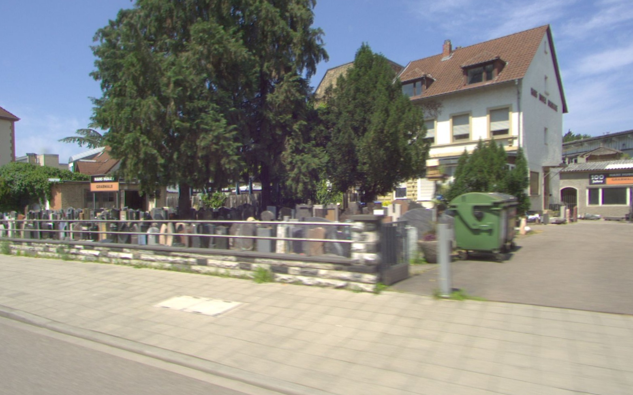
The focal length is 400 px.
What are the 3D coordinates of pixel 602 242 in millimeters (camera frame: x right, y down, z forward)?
(8735, 1332, 12745)

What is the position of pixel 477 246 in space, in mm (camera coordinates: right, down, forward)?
(3436, 1016, 8716)

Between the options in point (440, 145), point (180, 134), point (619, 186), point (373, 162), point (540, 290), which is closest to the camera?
point (540, 290)

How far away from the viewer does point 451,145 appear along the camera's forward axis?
26.5 meters

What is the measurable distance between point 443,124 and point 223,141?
18441 millimetres

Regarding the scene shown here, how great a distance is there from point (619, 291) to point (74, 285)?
9058mm

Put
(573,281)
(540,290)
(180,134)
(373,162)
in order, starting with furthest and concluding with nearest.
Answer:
1. (373,162)
2. (180,134)
3. (573,281)
4. (540,290)

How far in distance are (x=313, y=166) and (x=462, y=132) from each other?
43.9ft

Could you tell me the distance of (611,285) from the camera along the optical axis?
645cm

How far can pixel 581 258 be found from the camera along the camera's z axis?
9.11 meters

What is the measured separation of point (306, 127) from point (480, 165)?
25.2 ft

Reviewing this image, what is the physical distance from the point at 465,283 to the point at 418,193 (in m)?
18.1

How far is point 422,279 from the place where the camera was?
7.03 metres

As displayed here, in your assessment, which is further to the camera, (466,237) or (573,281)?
(466,237)

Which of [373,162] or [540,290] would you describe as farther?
[373,162]

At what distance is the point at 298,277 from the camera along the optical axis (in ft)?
22.4

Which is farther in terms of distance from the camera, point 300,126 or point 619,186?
point 619,186

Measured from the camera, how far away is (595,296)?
19.1 feet

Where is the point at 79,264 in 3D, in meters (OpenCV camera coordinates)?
(-5.80, 1.57, 9.33)

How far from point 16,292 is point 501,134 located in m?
29.6

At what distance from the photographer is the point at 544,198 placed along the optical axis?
2806cm

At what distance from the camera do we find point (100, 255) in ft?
31.1

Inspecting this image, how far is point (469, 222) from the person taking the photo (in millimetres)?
8717
